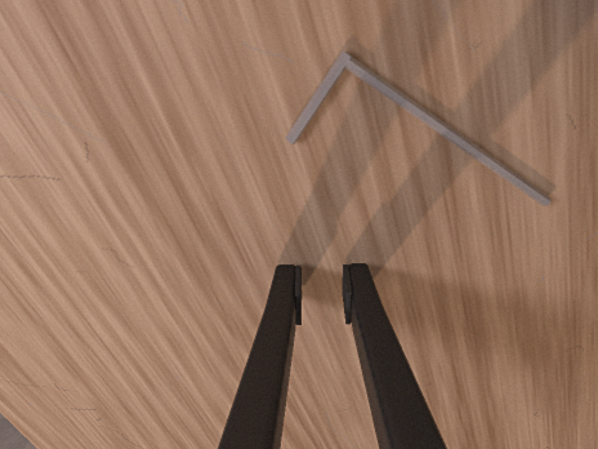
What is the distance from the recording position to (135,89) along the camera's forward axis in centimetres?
12.5

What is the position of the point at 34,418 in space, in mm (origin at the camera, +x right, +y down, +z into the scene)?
(-125, 91, 209)

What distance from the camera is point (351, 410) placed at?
20.0 cm

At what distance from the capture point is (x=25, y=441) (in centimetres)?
138.5

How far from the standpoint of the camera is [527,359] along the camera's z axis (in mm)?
179

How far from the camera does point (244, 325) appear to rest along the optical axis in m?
0.174

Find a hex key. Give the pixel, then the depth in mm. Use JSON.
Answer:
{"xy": [414, 111], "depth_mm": 122}

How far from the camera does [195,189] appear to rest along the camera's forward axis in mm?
142

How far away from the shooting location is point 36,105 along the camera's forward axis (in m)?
0.129

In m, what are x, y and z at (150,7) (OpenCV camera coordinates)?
(-0.041, -0.059, 0.113)

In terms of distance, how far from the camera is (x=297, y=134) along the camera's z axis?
127 mm
